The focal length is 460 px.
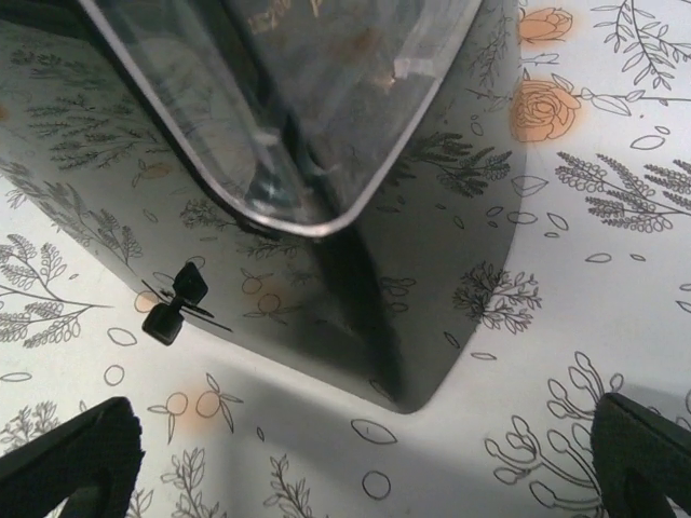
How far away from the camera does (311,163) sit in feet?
0.200

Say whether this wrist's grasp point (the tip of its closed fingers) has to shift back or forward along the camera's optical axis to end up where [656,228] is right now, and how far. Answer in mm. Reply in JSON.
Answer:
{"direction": "forward", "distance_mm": 19}

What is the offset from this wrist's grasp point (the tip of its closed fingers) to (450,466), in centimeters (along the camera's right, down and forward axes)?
(1.8, 1.0, 0.5)

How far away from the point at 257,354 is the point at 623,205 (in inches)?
4.11

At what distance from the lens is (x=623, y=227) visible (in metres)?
0.116

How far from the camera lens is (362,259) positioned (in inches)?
2.70

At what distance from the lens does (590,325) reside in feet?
0.351

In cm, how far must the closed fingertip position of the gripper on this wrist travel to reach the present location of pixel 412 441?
1.5

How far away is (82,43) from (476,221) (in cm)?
7.7

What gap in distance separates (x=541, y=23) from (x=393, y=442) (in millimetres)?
147

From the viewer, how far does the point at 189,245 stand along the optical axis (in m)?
0.083

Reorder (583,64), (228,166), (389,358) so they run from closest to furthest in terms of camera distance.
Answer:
(228,166)
(389,358)
(583,64)

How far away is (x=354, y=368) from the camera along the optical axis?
95 millimetres

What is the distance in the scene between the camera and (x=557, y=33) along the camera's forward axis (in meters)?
0.155

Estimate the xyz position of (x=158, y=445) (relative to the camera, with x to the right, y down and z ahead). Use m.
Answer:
(-0.047, 0.047, 0.117)

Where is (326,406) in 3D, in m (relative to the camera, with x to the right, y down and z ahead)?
(-0.004, 0.036, 0.112)

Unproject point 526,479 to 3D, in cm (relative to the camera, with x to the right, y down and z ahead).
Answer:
(3.8, 4.6, 9.5)

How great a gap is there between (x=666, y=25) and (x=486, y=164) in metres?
0.103

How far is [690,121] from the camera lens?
127mm

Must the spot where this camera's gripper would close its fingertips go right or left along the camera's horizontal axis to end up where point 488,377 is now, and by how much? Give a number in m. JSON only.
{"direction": "right", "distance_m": 0.029}

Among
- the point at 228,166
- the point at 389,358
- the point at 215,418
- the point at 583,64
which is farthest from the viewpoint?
the point at 583,64

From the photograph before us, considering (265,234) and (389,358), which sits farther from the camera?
(389,358)

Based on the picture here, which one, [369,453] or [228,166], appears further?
[369,453]

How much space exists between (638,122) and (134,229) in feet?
0.445

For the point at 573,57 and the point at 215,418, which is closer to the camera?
the point at 215,418

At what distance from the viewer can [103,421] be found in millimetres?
85

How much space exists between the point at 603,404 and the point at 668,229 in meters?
0.053
